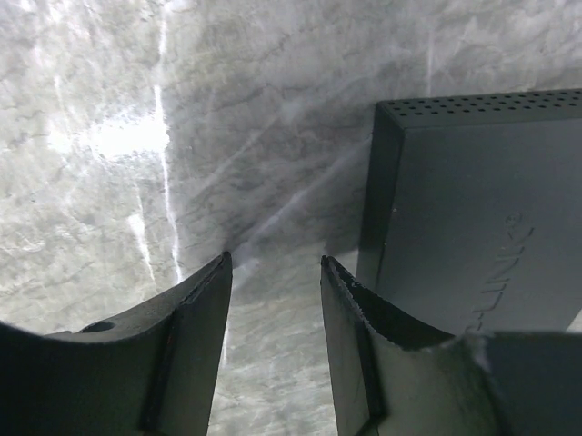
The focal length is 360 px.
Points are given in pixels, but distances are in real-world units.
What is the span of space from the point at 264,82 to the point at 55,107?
2.51 inches

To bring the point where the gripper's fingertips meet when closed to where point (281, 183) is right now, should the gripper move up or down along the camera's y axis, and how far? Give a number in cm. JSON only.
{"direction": "up", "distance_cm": 3.1}

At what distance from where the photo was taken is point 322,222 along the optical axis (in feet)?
0.47

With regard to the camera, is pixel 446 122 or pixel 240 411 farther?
pixel 240 411

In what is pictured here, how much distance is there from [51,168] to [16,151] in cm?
1.1

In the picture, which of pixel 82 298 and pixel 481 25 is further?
pixel 82 298

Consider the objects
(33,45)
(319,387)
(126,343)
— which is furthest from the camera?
(319,387)

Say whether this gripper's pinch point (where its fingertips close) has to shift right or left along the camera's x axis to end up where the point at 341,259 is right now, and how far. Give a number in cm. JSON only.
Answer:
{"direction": "right", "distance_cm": 2.9}

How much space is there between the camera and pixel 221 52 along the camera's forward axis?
4.06 inches

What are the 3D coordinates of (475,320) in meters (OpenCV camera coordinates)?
(0.081, 0.044, 0.155)

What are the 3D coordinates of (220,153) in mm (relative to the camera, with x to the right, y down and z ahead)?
(-24, -23, 122)

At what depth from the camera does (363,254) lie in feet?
0.49

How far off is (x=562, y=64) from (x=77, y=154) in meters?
0.16

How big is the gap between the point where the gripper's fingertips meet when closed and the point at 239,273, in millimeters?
19

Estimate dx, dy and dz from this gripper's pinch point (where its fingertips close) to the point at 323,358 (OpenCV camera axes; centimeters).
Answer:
(2.5, 6.2, 5.4)

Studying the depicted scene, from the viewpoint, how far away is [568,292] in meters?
0.15

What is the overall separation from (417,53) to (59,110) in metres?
0.11

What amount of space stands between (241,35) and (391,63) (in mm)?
47

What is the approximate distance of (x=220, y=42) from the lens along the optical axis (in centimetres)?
10.1

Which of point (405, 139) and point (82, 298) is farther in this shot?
point (82, 298)

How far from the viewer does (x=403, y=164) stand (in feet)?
0.34

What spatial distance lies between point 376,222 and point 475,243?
36 millimetres

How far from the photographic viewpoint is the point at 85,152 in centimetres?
11.6

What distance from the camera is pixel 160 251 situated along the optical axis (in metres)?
0.14

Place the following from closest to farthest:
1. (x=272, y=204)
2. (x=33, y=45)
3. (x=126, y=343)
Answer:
(x=126, y=343)
(x=33, y=45)
(x=272, y=204)

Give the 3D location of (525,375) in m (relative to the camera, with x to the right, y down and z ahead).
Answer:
(0.021, 0.014, 0.031)

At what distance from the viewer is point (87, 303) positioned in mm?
157
